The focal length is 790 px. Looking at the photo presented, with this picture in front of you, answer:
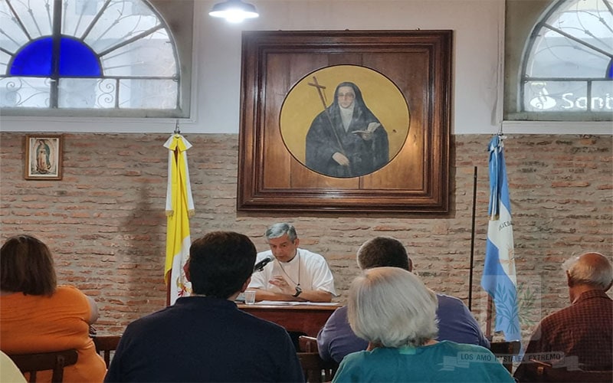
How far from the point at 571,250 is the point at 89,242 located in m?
4.92

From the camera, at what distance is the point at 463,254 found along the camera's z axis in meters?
7.95

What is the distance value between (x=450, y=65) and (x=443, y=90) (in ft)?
0.90

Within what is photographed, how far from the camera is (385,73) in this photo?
811cm

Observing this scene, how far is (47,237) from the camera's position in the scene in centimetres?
828

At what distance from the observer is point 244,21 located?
27.1 ft

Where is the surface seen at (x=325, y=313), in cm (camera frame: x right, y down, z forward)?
(14, 88, 574)

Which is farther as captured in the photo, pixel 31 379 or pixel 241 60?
pixel 241 60

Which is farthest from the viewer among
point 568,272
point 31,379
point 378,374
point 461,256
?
point 461,256

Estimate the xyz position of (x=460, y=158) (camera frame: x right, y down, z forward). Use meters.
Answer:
(1.55, -0.34, 7.98)

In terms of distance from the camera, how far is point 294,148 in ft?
26.7

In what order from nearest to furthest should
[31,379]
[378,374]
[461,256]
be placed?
[378,374]
[31,379]
[461,256]

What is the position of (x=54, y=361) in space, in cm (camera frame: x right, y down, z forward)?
(-111, 74, 348)

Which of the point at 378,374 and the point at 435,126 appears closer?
the point at 378,374

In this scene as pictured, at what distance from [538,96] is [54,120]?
504cm

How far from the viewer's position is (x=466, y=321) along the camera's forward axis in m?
3.61

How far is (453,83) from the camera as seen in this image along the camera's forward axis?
8039mm

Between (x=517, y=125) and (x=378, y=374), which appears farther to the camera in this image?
(x=517, y=125)

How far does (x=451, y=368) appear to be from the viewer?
2576 mm

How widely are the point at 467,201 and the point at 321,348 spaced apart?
456 centimetres

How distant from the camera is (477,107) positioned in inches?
316

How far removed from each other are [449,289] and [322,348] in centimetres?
448

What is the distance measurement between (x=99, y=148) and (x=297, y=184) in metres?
2.12
